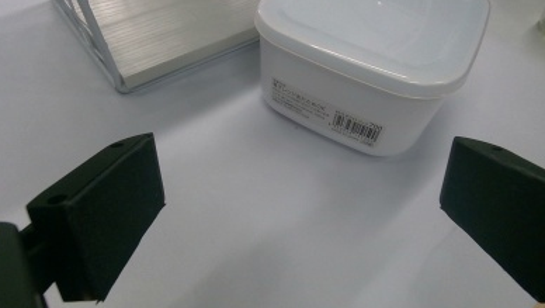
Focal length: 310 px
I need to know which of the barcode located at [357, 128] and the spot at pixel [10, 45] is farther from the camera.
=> The spot at pixel [10, 45].
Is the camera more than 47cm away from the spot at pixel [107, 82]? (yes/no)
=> No.
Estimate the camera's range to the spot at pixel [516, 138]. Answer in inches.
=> 7.8in.
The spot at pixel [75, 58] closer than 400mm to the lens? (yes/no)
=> Yes.
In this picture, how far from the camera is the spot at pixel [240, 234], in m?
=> 0.150m.
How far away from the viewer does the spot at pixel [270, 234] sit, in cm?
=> 15.0cm.
